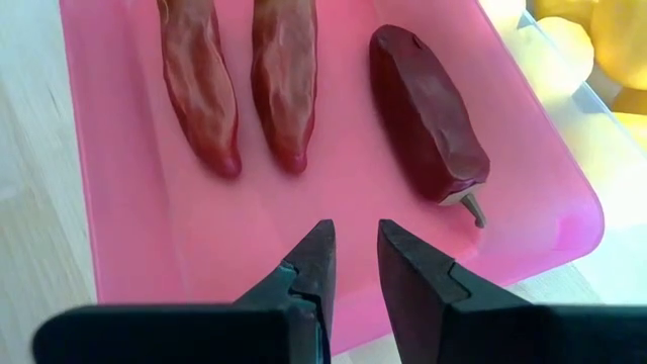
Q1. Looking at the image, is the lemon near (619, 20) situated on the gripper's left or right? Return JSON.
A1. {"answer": "right"}

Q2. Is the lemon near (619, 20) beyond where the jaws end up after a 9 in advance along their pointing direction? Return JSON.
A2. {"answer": false}

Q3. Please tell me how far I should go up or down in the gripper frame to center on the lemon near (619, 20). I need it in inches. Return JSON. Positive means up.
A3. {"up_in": 2.9}

